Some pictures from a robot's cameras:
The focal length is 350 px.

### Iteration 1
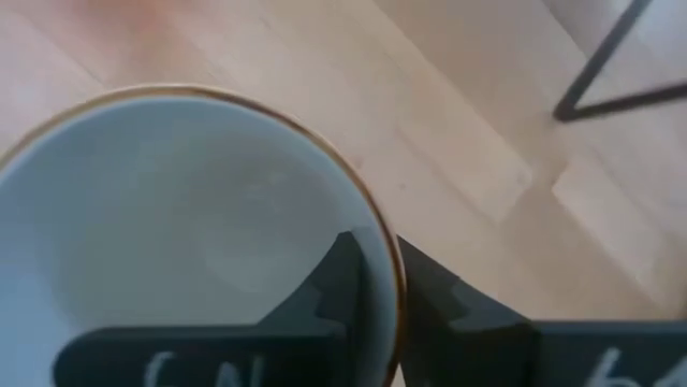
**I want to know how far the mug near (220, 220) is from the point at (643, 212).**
about 318 millimetres

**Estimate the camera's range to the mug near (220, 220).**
about 122 millimetres


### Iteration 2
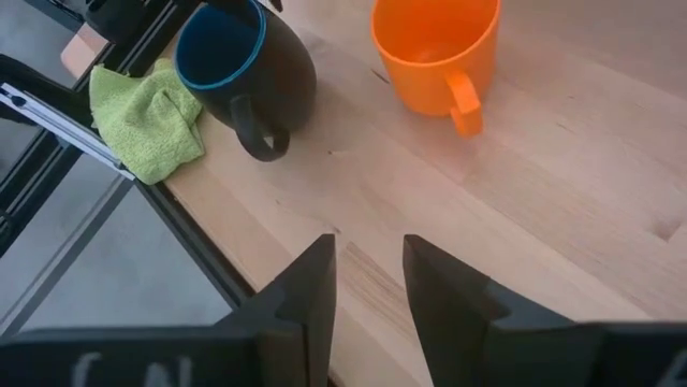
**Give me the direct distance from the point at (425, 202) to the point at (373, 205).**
about 46 millimetres

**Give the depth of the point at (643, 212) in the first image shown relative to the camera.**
about 273 millimetres


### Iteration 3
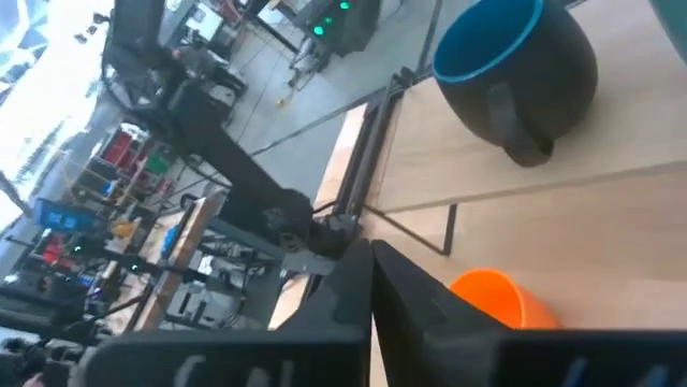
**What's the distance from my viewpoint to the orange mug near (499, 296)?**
about 366 millimetres

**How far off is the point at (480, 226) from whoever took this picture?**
about 481 millimetres

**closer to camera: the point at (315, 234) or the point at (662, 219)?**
the point at (662, 219)

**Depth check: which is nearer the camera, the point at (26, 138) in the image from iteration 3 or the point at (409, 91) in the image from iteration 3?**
the point at (409, 91) in the image from iteration 3

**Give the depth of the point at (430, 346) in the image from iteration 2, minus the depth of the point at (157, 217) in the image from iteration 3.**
-2380 millimetres

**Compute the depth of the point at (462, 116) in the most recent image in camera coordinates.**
about 278 millimetres

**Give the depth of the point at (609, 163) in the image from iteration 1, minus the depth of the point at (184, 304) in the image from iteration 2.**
-1123 millimetres

